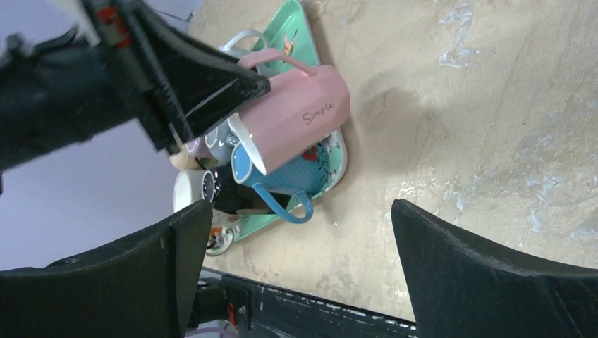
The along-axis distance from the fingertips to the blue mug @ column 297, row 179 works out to 14.6 centimetres.
